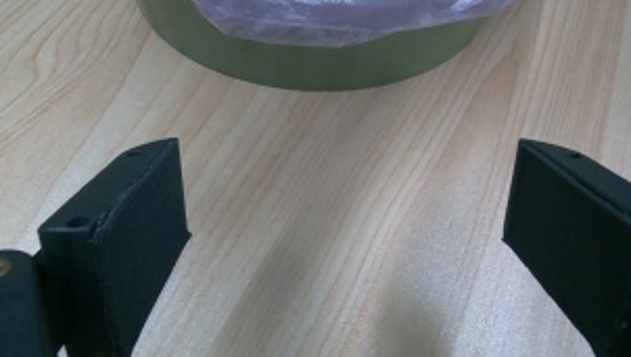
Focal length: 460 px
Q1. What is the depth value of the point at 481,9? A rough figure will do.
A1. Roughly 14 centimetres.

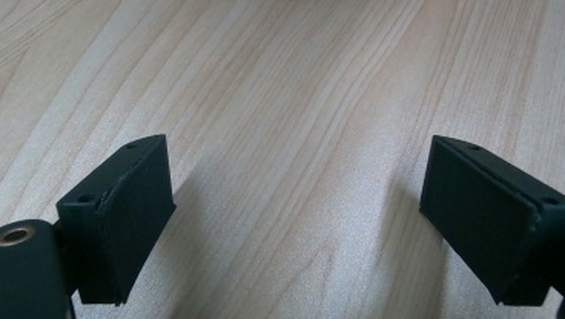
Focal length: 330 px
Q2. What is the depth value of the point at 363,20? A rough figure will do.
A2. Roughly 14 centimetres.

